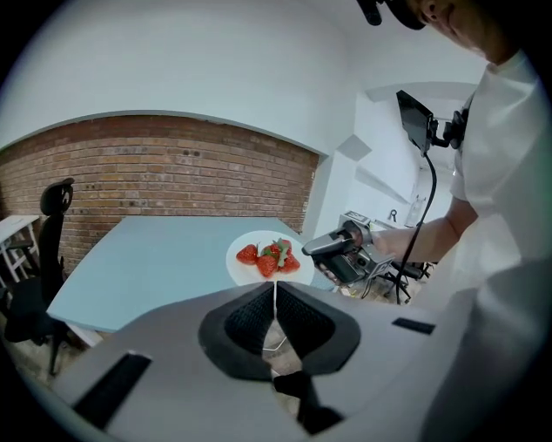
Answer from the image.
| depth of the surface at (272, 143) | 38 inches. |
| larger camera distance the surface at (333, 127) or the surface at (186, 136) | The surface at (333, 127). |
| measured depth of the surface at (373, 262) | 8 inches. |
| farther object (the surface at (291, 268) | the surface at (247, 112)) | The surface at (247, 112). |
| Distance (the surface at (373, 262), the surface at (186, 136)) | 44 inches. |
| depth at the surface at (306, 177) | 50 inches. |
